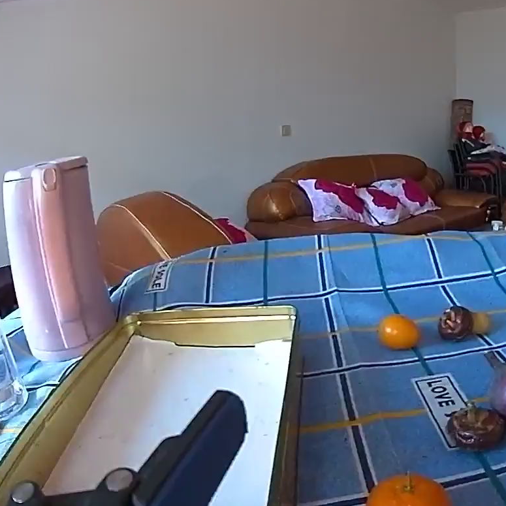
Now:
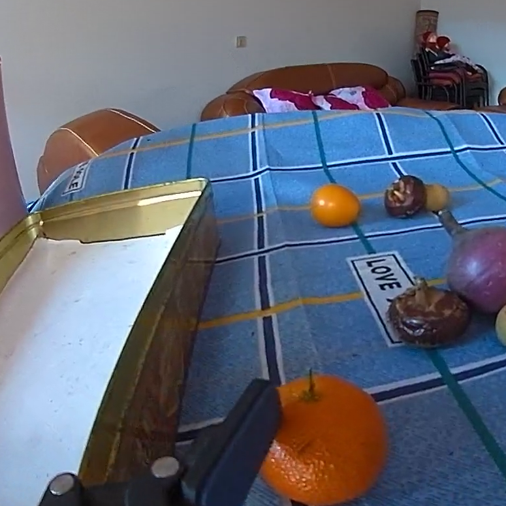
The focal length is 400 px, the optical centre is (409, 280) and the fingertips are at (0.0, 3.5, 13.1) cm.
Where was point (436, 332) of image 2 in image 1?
[482, 441]
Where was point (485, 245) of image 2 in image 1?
out of view
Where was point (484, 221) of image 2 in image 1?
out of view
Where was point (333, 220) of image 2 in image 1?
[398, 344]
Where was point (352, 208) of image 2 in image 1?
[412, 335]
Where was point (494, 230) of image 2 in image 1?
out of view
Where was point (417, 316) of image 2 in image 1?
[469, 430]
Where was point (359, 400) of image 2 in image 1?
[434, 488]
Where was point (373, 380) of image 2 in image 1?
[438, 474]
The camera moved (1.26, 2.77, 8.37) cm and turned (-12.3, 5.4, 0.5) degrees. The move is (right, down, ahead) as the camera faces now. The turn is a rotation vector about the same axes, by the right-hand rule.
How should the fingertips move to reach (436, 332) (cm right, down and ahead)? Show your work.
Same point in image 1: (482, 441)
Lens distortion: too large to triangulate
Estimated depth ≈ 19.1 cm
Right of the camera = (x − centre x) × depth / focal length = (436 − 409) × 19.1 / 400 = 1.3 cm
Down from the camera = (y − centre y) × depth / focal length = (332 − 280) × 19.1 / 400 = 2.5 cm
From the fingertips = (right, down, depth) − fingertips = (1.3, 2.5, 19.1) − (0.0, 3.5, 13.1) = (1.3, -1.0, 6.0) cm
Would the fingertips close on that exact spot? no
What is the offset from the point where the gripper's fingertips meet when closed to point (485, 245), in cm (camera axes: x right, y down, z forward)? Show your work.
Same point in image 1: out of view, so can't triangulate
Estimated depth ≈ 20.7 cm
Right of the camera = (x − centre x) × depth / focal length = (485 − 409) × 20.7 / 400 = 3.9 cm
Down from the camera = (y − centre y) × depth / focal length = (245 − 280) × 20.7 / 400 = -1.8 cm
From the fingertips = (right, down, depth) − fingertips = (3.9, -1.8, 20.7) − (0.0, 3.5, 13.1) = (3.9, -5.3, 7.6) cm
Would the fingertips close on that exact spot? no
